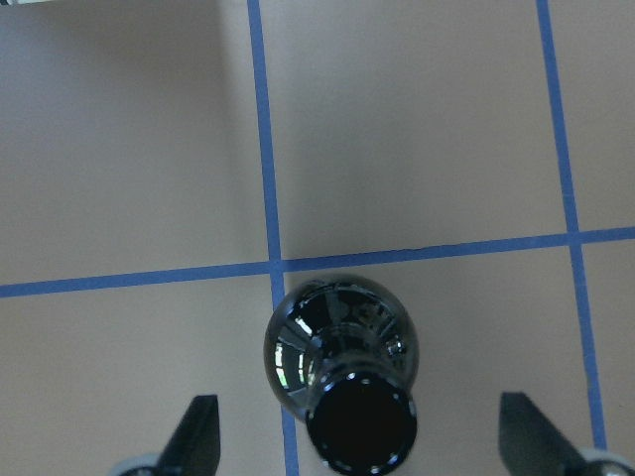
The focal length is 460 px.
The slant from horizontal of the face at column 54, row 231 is 0°.
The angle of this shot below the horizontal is 86°.
